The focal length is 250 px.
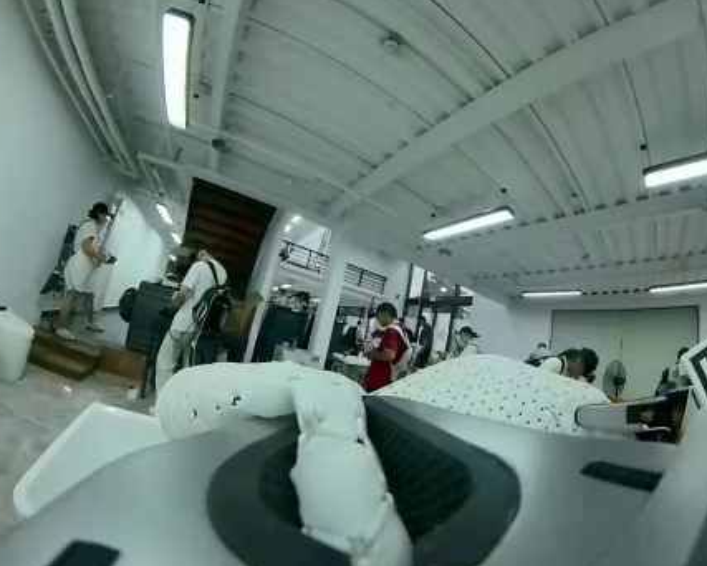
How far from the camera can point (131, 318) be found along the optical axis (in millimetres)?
2328

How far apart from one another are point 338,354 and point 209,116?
3410mm

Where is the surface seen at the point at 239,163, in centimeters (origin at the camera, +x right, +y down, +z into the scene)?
(-145.7, -153.9, 284.1)

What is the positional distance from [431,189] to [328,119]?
135.2 centimetres

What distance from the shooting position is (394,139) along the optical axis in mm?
2056

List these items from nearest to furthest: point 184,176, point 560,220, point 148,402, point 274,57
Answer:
point 274,57 < point 148,402 < point 560,220 < point 184,176

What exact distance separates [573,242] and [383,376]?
3144 millimetres

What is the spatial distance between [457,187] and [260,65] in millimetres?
2184

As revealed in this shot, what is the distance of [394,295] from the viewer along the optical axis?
4972 millimetres

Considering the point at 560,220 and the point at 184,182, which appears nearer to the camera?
the point at 560,220

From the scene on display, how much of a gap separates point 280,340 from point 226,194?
2291 mm

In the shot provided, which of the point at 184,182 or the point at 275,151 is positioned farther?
the point at 184,182

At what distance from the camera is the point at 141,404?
173.3cm

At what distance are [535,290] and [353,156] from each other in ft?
14.513

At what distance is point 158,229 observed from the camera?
15.529ft

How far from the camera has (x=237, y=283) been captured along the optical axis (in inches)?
172.35

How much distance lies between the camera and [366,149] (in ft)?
7.454

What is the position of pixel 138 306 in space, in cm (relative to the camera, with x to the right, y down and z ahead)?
(-251.0, 28.9, 237.3)

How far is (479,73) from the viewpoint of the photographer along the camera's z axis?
1239mm

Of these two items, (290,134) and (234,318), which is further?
(234,318)

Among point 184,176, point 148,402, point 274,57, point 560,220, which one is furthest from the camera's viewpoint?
point 184,176

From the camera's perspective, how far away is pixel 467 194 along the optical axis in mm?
2562

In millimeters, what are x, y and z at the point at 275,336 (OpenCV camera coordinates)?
(-1038, 723, 3218)
